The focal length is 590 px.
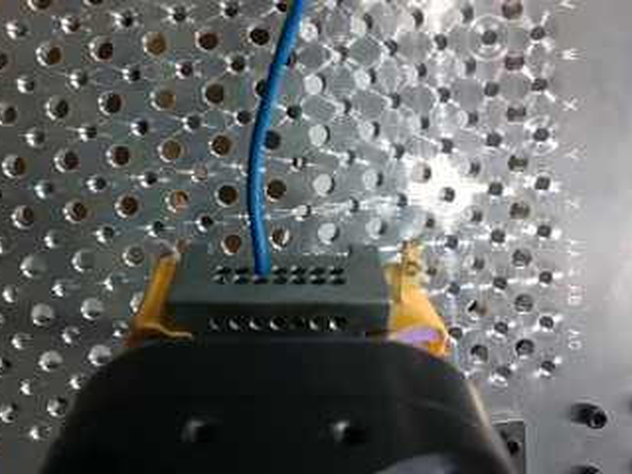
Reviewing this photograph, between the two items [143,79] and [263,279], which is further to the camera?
[143,79]

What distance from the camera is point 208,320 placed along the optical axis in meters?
0.109

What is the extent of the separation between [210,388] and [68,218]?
18.8 cm

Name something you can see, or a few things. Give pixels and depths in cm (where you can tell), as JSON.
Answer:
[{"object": "dark connector", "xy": [273, 283], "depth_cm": 11.3}, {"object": "blue cable", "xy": [259, 149]}]

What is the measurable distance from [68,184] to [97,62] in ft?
0.166

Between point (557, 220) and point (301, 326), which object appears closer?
point (301, 326)

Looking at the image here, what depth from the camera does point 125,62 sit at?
23.3 cm

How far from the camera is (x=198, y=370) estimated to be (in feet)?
0.267

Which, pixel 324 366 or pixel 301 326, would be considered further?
pixel 301 326

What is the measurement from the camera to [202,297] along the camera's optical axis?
4.25 inches

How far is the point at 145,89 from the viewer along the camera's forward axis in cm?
23.4

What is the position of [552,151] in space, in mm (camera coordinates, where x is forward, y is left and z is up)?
(261, -100, 36)

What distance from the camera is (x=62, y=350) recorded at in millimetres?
245

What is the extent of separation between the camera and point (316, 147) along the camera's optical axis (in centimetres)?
24.5

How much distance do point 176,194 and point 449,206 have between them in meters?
0.116

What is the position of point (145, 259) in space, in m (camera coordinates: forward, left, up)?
(0.246, 0.072, -0.010)

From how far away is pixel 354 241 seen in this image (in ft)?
0.844

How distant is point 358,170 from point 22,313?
152 millimetres
